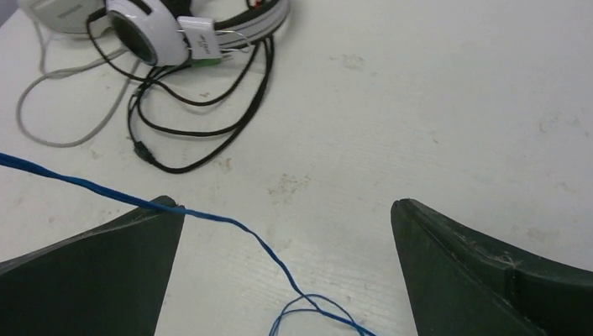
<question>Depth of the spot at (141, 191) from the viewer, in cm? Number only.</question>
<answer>34.9</answer>
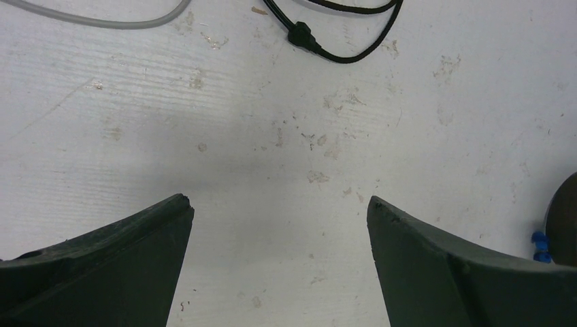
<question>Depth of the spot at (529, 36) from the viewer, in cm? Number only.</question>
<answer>32.1</answer>
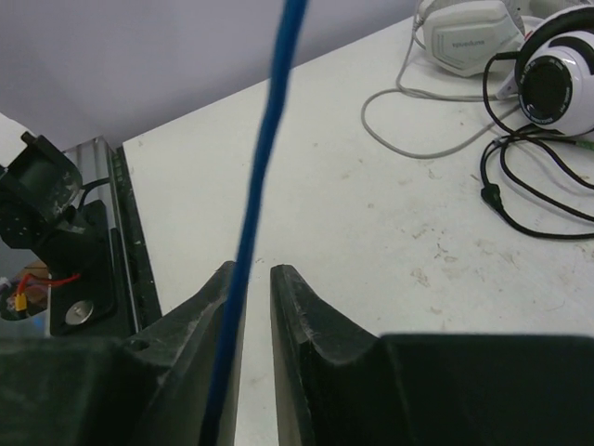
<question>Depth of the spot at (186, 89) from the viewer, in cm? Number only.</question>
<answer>67.4</answer>
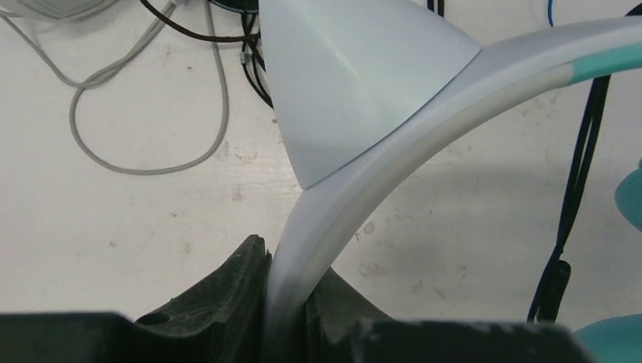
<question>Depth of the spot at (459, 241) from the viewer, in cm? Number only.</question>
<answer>29.1</answer>
